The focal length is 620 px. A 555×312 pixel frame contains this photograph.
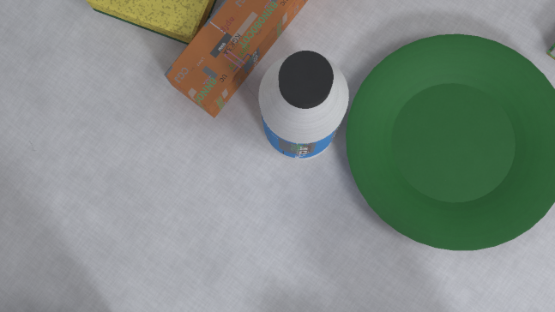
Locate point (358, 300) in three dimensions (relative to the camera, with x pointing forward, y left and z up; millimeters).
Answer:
(465, -60, -108)

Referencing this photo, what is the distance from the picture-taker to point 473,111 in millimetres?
479

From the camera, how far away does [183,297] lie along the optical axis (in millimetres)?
466

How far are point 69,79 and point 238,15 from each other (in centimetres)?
14.9

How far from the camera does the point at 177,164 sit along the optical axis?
0.480m

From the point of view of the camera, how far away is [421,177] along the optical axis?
1.550 ft

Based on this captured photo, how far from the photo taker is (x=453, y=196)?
47.0 centimetres

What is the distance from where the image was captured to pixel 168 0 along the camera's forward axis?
0.471 m

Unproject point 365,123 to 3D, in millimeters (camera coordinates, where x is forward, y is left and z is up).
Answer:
(470, -66, 25)

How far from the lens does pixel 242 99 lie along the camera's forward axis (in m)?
0.486

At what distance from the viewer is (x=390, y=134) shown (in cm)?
47.6

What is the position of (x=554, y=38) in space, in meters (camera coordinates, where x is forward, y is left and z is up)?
(0.489, -0.212, 0.091)

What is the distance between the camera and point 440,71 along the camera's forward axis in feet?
1.570
